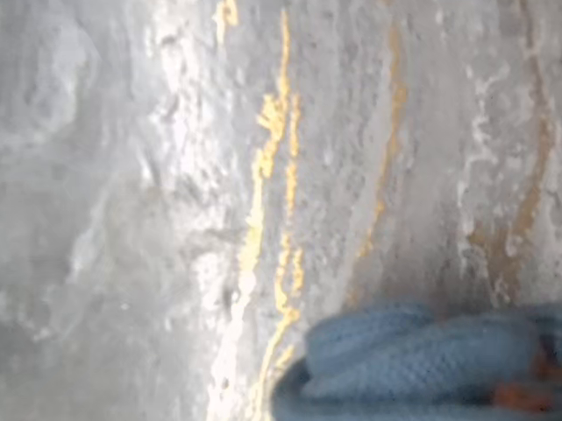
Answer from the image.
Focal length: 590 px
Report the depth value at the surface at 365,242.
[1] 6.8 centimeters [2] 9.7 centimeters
[2]
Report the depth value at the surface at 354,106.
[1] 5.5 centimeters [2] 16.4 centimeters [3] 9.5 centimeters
[3]
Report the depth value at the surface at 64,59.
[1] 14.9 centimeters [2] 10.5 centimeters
[2]
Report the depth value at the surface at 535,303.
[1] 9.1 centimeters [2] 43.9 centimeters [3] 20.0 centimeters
[1]
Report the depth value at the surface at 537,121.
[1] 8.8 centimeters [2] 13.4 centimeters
[1]
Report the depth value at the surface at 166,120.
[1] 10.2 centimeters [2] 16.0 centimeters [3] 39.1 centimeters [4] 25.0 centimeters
[1]
